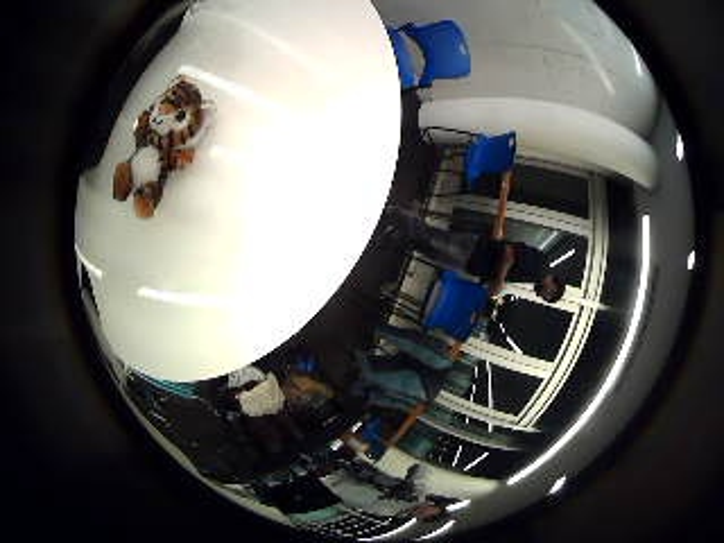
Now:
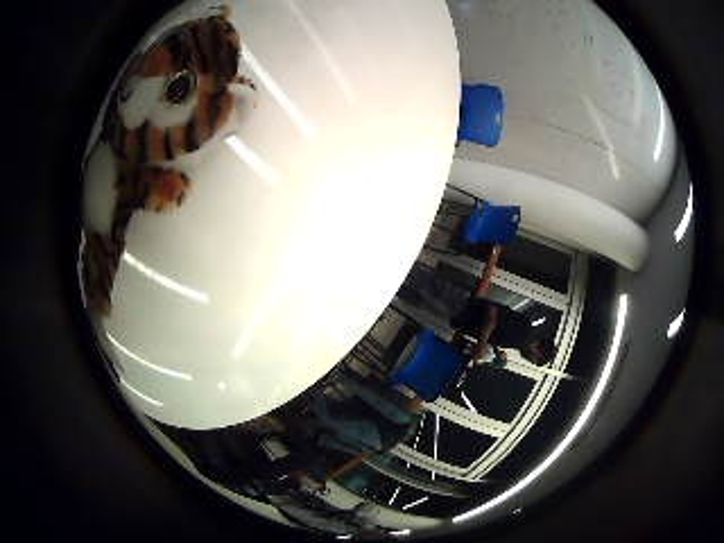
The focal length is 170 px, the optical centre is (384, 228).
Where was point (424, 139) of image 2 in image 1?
[351, 83]
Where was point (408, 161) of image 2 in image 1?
[339, 104]
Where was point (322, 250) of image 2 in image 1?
[281, 179]
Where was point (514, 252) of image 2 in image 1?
[530, 183]
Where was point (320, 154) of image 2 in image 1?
[261, 120]
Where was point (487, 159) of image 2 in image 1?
[473, 94]
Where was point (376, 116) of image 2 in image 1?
[295, 84]
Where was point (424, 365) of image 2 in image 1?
[451, 306]
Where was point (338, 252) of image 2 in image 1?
[295, 180]
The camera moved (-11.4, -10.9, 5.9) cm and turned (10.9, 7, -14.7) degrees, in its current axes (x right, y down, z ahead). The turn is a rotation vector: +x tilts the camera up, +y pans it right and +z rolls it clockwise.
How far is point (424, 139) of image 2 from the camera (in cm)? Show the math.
Match in image 1: (351, 83)
Lens distortion: too large to triangulate
Depth by eye ≈ 30.1 cm
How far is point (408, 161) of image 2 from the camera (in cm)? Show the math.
Match in image 1: (339, 104)
Lens distortion: too large to triangulate
Depth by eye ≈ 28.3 cm
